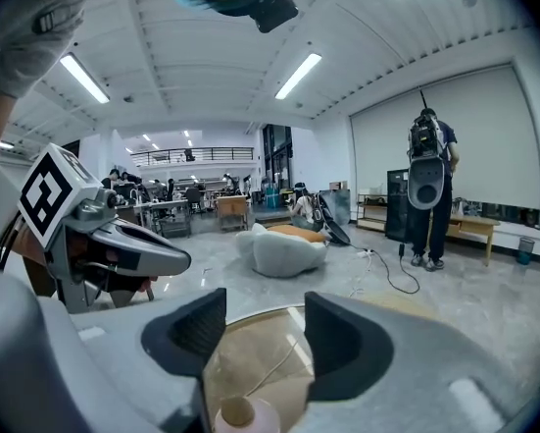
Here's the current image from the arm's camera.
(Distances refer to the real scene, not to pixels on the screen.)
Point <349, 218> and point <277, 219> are 1.70 m apart.
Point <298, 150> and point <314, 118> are 1.26 m apart.
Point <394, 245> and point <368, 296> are 1.31 m apart.
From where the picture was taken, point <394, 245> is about 1.68 m away.
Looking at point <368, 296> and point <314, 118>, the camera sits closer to point <368, 296>.
